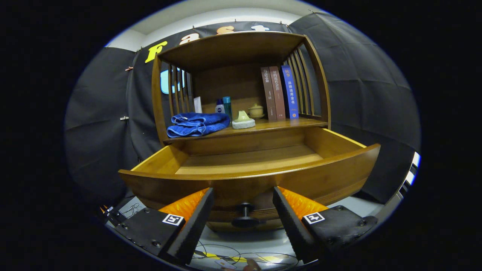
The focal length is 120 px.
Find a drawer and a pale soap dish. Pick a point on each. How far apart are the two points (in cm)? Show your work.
Drawer: at (244, 177), depth ≈ 13.5 cm
Pale soap dish: at (243, 120), depth ≈ 37.7 cm
Offset across the image ≈ 11.9 cm
Depth offset = 37.7 - 13.5 = 24.2 cm
Total distance = √(offset across the image² + depth offset²) = √(11.9² + 24.2²) = 27.0 cm
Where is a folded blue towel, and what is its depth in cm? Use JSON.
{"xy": [198, 124], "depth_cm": 35.5}
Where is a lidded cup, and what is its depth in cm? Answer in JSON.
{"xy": [256, 110], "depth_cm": 55.2}
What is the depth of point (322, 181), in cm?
13.9
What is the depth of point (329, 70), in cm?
63.9
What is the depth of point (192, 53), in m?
0.341
